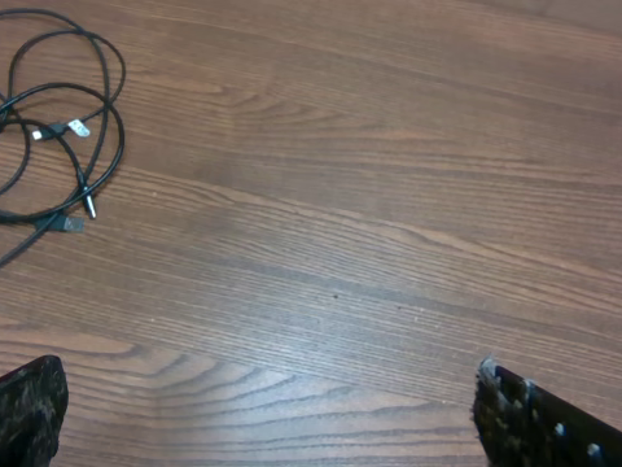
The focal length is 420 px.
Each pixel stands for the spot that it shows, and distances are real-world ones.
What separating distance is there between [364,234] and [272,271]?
0.330ft

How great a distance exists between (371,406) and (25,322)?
294mm

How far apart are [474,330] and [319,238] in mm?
168

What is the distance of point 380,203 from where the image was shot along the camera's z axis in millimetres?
438

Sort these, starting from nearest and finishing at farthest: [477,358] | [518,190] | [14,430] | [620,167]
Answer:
[14,430] < [477,358] < [518,190] < [620,167]

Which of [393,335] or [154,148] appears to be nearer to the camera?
[393,335]

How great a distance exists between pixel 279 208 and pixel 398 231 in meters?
0.121

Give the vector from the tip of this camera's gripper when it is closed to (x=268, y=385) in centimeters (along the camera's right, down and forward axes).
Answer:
(-2.7, 9.2, 25.0)

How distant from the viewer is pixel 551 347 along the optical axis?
41.3 cm

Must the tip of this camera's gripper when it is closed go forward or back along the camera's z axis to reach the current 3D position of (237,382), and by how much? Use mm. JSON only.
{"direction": "forward", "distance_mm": 246}

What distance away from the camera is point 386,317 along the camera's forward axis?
1.280 ft

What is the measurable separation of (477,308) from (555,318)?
0.081 metres

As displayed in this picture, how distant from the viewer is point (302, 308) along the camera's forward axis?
1.238 ft

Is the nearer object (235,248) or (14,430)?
(14,430)

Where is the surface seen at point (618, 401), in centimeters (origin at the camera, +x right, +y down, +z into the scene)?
(28.0, 15.4, 40.5)

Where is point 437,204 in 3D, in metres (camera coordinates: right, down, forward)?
(0.131, -0.031, 0.452)

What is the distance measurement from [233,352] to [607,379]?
0.348 metres

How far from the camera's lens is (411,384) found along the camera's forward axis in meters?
0.371

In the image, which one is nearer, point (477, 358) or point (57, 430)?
point (57, 430)

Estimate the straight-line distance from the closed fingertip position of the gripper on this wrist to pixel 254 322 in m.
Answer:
0.275

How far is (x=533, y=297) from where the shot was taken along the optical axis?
43.1cm

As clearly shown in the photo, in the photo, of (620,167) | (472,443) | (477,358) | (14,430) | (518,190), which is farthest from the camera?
(620,167)

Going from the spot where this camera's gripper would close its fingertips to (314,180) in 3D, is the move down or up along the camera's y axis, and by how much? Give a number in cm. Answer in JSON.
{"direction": "up", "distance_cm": 8.7}

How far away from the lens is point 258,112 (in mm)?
453

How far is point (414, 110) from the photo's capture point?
0.499 m

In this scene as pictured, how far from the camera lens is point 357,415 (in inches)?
13.81

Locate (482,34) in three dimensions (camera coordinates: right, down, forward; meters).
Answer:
(0.228, -0.266, 0.578)
